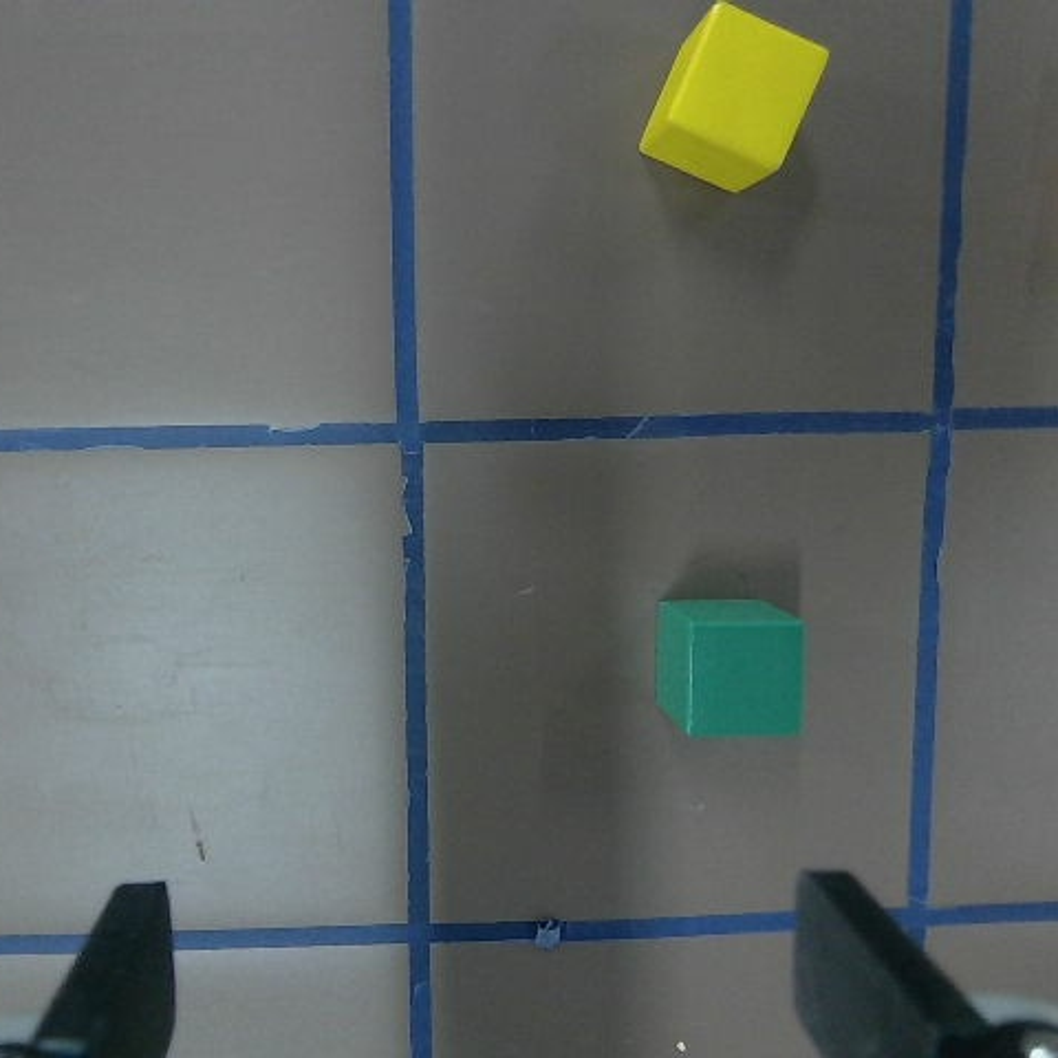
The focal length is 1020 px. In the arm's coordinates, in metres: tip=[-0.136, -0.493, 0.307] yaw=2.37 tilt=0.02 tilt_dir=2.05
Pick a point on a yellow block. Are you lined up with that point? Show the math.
Yellow block: at (746, 78)
Going straight down, the gripper lands at: (413, 583)
Error right in the image: about 0.129 m
Error up in the image: about 0.205 m
Image right, in the arm's axes = (cos(yaw), sin(yaw)) = (cos(2.37), sin(2.37)) = (-0.717, 0.697)
Image up, in the arm's axes = (-sin(yaw), cos(yaw)) = (-0.697, -0.717)
Move = error right * image right + error up * image up = 0.129 * (-0.717, 0.697) + 0.205 * (-0.697, -0.717) = (-0.235, -0.057) m
New position = tip + move = (-0.136, -0.493) + (-0.235, -0.057) = (-0.371, -0.550) m
Length of the move = sqrt((-0.235)^2 + (-0.057)^2) = 0.242 m
Lined up (within 0.02 m)? 0.242 >= 0.02, so no
